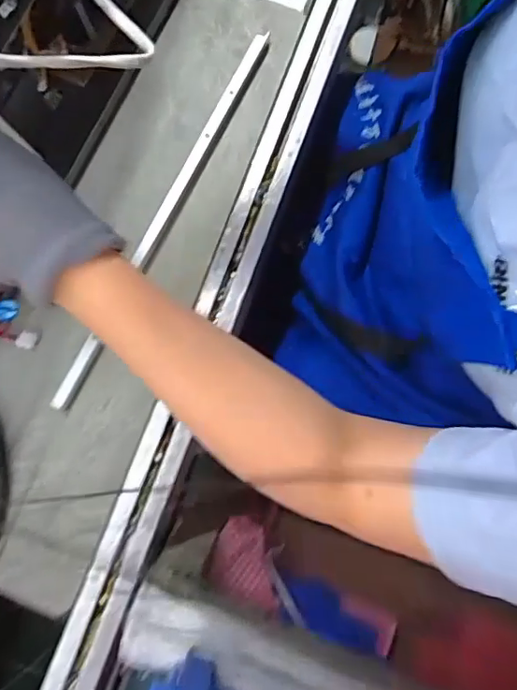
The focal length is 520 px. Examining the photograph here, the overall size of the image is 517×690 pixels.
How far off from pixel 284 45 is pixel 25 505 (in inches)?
19.31

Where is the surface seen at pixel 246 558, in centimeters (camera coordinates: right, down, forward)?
(-1.4, 21.7, 59.9)

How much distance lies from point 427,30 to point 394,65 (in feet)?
0.31

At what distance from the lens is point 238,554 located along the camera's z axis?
59.6 cm

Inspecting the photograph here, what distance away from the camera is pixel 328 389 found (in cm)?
56.9

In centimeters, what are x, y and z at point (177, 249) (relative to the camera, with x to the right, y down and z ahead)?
(-7.6, -9.2, 48.1)

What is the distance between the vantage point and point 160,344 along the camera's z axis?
288 mm

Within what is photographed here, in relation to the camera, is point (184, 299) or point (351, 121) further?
point (351, 121)

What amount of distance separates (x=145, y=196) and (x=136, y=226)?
31 mm

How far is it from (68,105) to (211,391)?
0.38m

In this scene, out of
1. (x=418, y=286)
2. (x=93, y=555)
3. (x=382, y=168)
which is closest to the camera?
(x=418, y=286)

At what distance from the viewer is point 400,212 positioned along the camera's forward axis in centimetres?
46.0

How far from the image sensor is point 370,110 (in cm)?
56.2

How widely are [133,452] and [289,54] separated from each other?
1.345 ft

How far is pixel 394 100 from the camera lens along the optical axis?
1.832 feet

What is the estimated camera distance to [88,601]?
1.519ft

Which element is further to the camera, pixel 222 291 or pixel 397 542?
pixel 222 291

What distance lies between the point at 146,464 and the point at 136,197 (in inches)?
9.79

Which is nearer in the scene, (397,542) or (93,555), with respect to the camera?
(397,542)

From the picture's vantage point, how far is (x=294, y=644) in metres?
0.45

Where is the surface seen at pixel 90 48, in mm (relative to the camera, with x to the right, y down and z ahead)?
(-171, -300, 486)

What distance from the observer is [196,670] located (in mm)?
404

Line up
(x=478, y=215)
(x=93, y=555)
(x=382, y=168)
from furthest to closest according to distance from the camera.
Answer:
(x=382, y=168) → (x=93, y=555) → (x=478, y=215)
